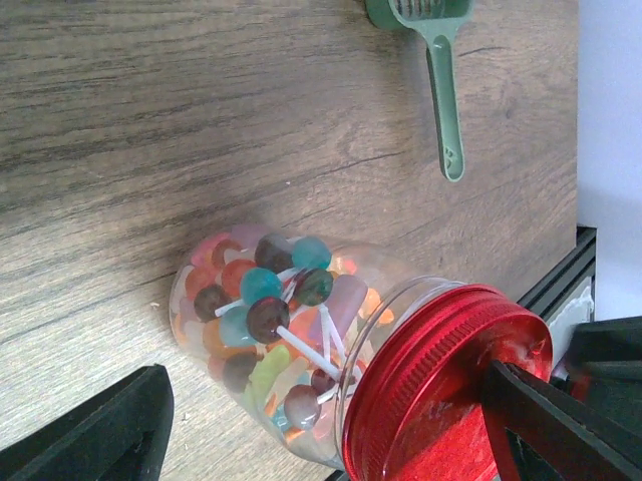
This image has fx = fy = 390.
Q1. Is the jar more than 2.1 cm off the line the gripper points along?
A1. No.

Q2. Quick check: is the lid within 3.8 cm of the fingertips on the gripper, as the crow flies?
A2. Yes.

